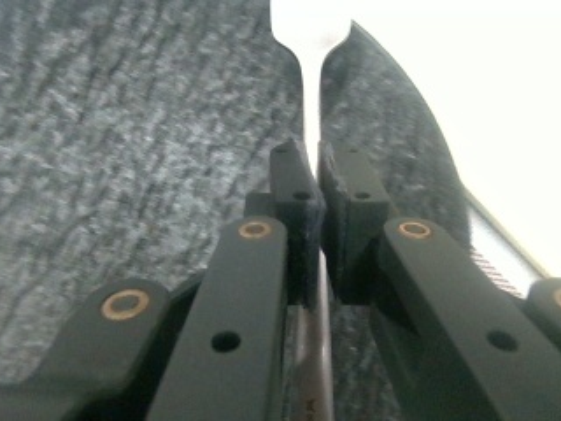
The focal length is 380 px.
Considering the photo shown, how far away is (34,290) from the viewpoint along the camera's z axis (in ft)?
0.437

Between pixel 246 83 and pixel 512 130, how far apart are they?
0.111m

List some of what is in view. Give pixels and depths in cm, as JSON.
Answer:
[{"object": "metal utensil", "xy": [312, 349], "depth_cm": 9.3}]

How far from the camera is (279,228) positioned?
0.263 feet

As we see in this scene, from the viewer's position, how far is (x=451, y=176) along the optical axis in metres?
0.136

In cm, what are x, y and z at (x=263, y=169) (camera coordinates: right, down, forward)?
(-0.6, -1.5, 14.0)

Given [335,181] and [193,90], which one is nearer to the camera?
[335,181]

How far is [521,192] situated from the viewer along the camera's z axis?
153 millimetres

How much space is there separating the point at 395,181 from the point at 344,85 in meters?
0.040

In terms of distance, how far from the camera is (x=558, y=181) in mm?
155

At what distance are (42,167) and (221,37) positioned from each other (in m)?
0.079

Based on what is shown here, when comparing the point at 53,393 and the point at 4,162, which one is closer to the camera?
the point at 53,393

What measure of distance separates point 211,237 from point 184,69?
6.2 cm

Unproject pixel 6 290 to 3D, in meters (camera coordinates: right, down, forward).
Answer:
(-0.094, 0.027, 0.132)

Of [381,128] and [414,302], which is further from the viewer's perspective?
[381,128]

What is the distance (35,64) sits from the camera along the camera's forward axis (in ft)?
0.435

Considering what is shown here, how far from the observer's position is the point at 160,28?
5.39 inches

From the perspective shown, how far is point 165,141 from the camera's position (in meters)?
0.140
